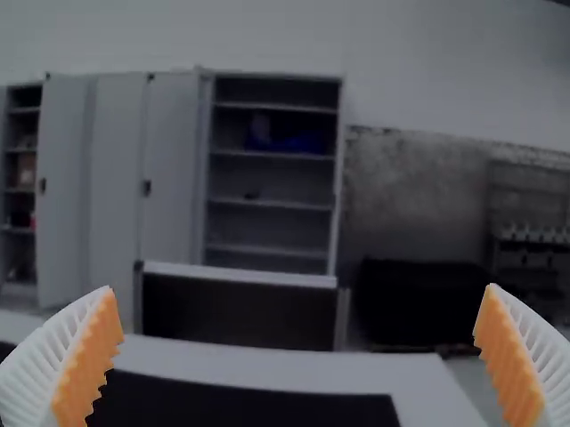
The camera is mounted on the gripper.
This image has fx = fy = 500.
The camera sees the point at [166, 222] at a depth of 3.6 m.
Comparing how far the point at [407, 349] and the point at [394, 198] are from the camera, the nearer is the point at [407, 349].
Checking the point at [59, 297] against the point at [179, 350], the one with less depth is the point at [179, 350].
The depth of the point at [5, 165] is 3.8 m.
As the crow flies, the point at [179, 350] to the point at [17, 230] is 3.4 m.
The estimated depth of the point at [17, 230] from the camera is 3.8 m.
